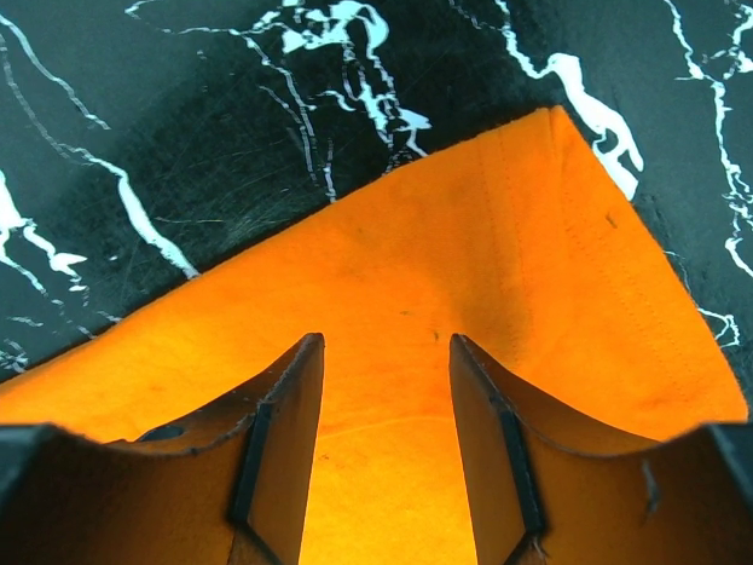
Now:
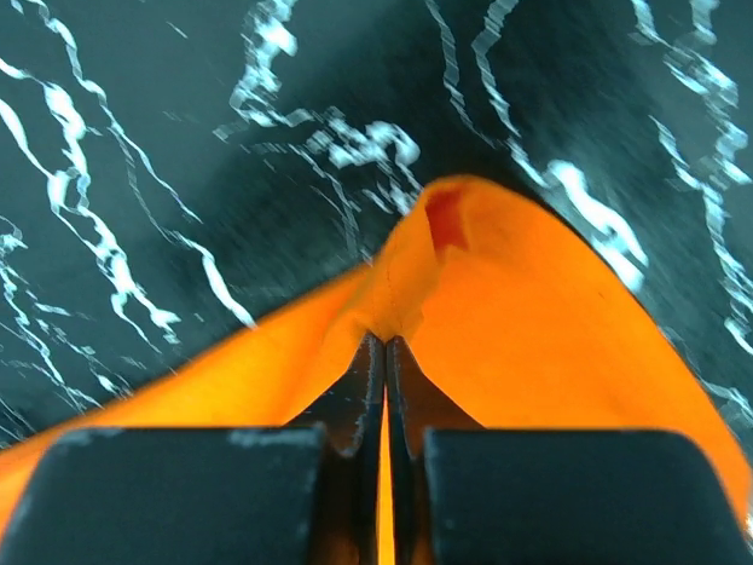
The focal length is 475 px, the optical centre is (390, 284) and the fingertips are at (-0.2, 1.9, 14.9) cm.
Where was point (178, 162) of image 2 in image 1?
[74, 48]
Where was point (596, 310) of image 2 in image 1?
[604, 237]
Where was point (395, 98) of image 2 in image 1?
out of view
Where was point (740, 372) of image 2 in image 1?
[736, 296]
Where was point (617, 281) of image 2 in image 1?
[623, 200]
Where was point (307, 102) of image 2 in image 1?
out of view
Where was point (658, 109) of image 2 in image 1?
out of view
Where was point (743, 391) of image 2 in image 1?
[738, 317]
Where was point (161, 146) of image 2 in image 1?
[46, 24]
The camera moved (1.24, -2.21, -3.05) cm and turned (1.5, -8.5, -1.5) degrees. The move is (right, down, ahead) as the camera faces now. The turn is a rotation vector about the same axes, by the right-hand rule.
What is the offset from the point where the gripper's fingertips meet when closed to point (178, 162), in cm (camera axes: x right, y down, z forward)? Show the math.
Same point in image 1: (74, 48)
Lens distortion: small
Without the rotation = (74, 48) rotated by (-1.5, 8.5, 1.5) degrees = (176, 75)
Shift in y = 75 - 162 = -87 px
Pixels from centre = 75 - 284 = -209 px
Depth = (focal length × move down - pixels from centre × move ahead) / shift = (475 × (-2.21) - (-209) × (-3.05)) / (-87) = (-1049.75 - 637.45) / (-87) = -1687.2 / (-87) = 19.4 cm
Right of the camera = (x - centre x) × depth / focal length = (178 - 390) × 19.4 / 475 = -8.7 cm
Down from the camera = (y - centre y) × depth / focal length = (162 - 284) × 19.4 / 475 = -5.0 cm
Offset = (right, down, depth) - fingertips = (-8.7, -5.0, 19.4) - (-0.2, 1.9, 14.9) = (-8.5, -6.9, 4.5) cm
Between the fingers? no
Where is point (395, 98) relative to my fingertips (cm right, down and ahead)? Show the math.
Same point in image 1: out of view, so can't triangulate
Depth ≈ 16.6 cm
Right of the camera = (x - centre x) × depth / focal length = (395 - 390) × 16.6 / 475 = 0.2 cm
Down from the camera = (y - centre y) × depth / focal length = (98 - 284) × 16.6 / 475 = -6.5 cm
Offset = (right, down, depth) - fingertips = (0.2, -6.5, 16.6) - (-0.2, 1.9, 14.9) = (0.4, -8.4, 1.7) cm
Between the fingers? no
